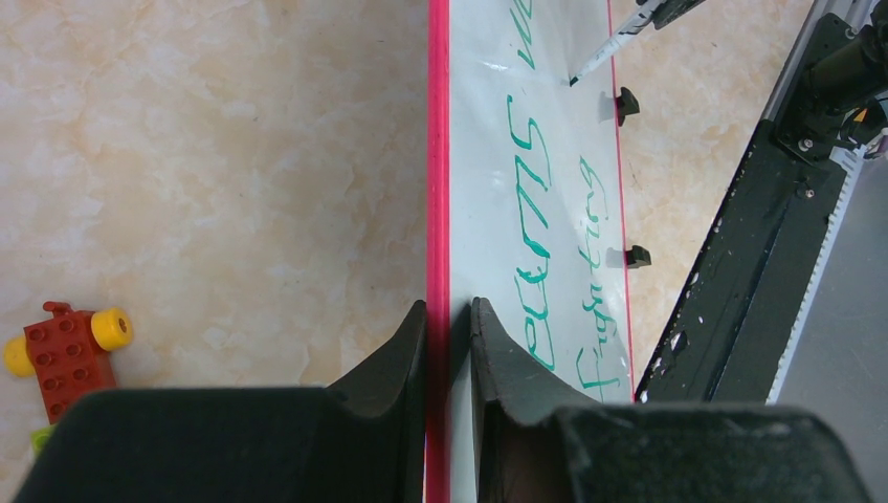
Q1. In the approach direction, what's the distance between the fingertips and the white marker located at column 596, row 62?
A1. About 19.2 cm.

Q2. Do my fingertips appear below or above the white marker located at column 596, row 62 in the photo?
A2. Below.

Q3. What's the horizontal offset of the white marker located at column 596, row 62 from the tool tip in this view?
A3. Right by 9.0 cm.

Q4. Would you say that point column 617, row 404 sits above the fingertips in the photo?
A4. No.

